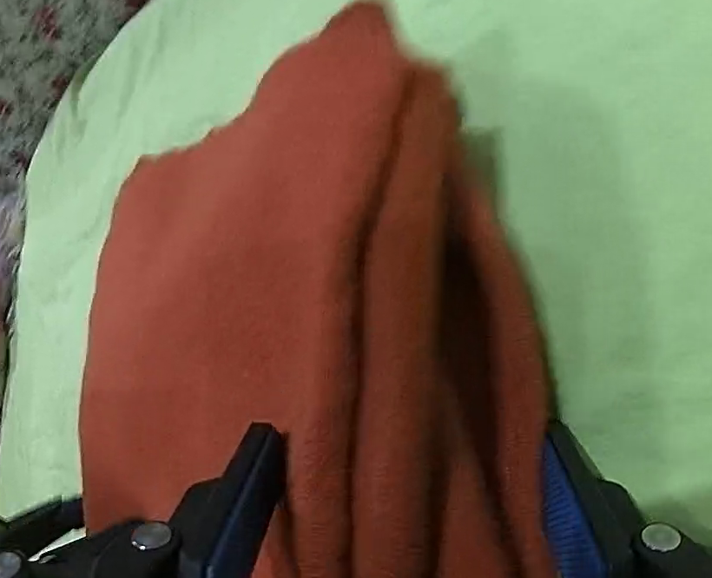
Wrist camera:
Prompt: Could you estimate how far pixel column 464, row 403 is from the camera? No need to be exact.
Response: The depth is 11 cm.

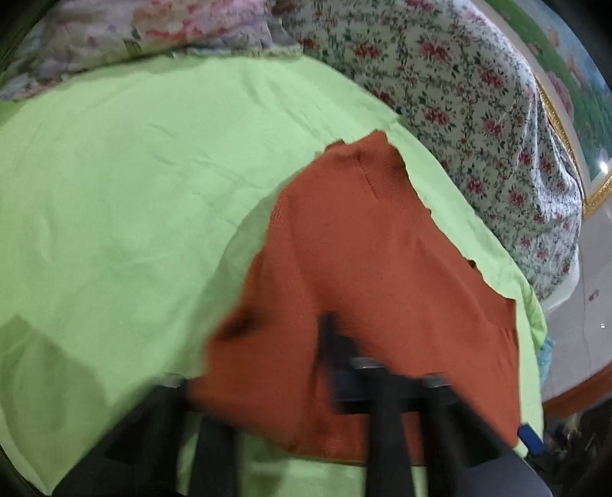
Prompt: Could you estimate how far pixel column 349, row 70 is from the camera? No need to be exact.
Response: The depth is 32 cm.

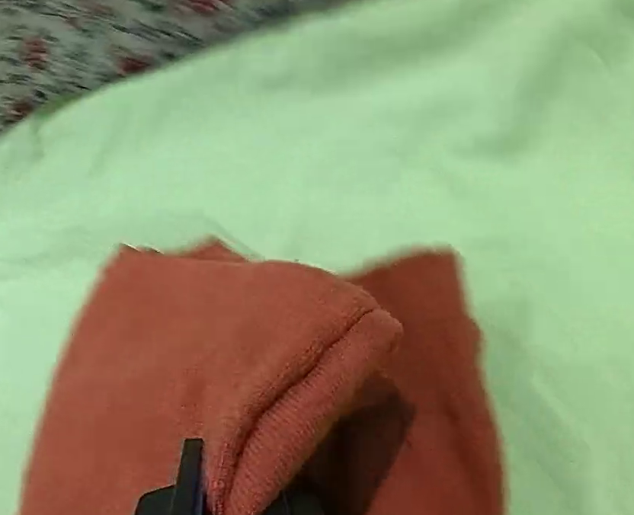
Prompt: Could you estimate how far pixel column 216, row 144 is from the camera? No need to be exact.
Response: The depth is 29 cm.

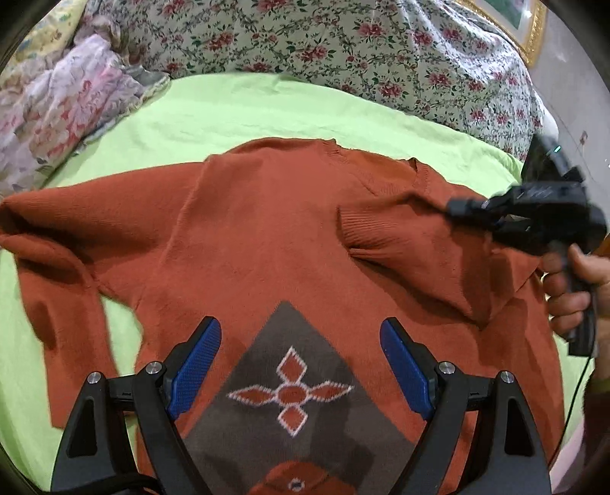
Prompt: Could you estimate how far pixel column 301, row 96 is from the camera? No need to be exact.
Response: The depth is 35 cm.

